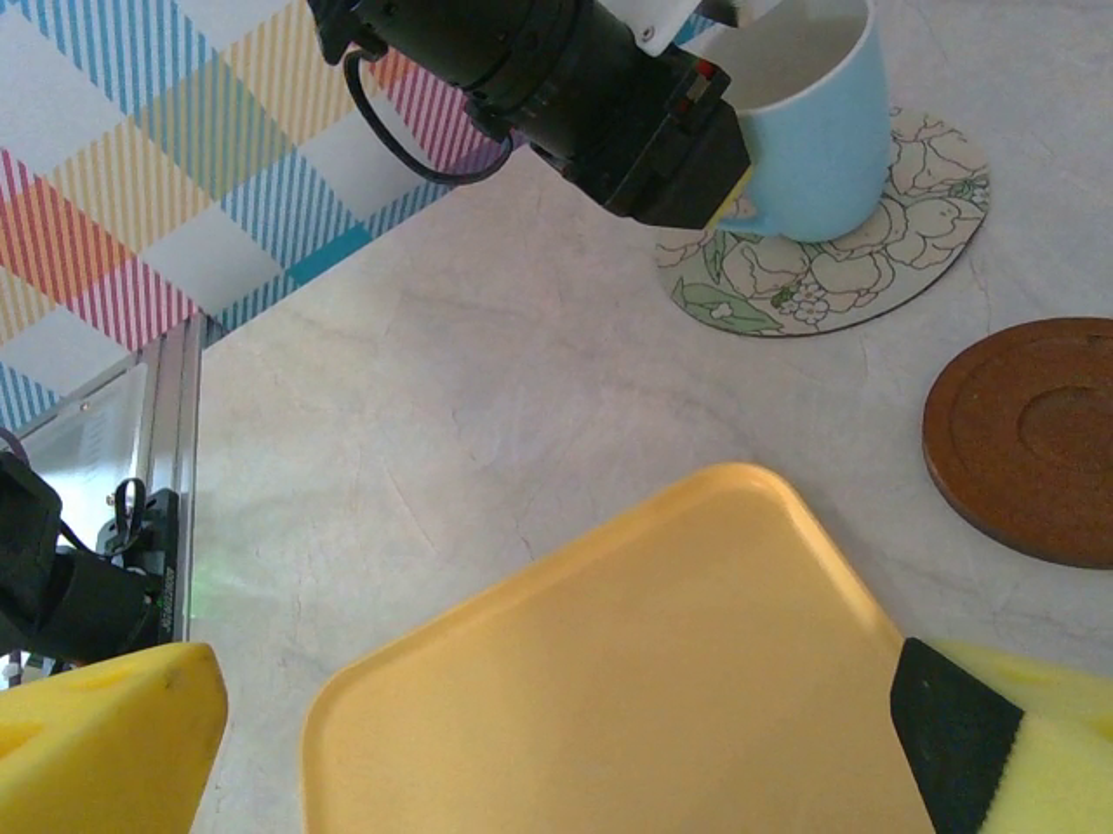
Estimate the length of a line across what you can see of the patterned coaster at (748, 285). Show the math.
Real size: about 17.5 cm
Edge pixels: (690, 315), (986, 160)
Size in the image = sqrt((986 - 690)^2 + (315 - 160)^2) = 334 px
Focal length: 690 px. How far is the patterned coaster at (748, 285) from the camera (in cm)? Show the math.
Depth = focal length * real size / size in the image = 690 * 17.5 / 334 = 36.2 cm
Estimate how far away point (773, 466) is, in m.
0.324
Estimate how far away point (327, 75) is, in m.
0.542
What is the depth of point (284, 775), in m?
0.345
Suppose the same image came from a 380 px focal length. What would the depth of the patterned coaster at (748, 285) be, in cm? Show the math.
Depth = focal length * real size / size in the image = 380 * 17.5 / 334 = 19.9 cm
